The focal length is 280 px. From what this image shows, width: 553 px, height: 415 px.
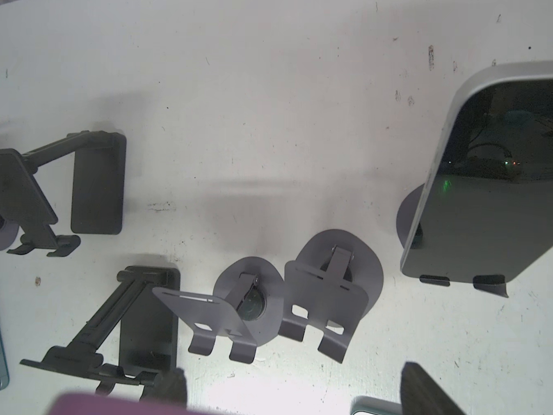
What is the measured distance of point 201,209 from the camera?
0.309 m

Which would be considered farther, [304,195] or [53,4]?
[53,4]

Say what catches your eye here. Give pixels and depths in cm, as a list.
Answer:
- silver-edged phone (503, 174): 11.0 cm

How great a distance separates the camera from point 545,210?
0.119m

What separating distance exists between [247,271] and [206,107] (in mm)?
180

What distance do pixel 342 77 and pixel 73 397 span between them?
0.295 m

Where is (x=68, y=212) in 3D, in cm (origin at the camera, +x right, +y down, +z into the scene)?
(-26.7, 0.9, 36.3)

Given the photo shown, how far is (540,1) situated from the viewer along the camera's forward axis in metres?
0.241

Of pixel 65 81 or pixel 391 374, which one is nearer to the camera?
pixel 391 374

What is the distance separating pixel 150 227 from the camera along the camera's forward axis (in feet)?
1.068

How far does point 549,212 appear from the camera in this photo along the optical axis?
11.8 cm

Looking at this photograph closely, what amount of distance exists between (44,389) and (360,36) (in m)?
0.536

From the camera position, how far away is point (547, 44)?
0.234m

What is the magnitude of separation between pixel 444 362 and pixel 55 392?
17.54 inches

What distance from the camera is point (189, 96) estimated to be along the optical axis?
332 mm

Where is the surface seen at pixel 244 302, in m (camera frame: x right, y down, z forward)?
(-0.029, 0.086, 0.257)

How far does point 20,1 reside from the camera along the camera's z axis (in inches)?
17.26
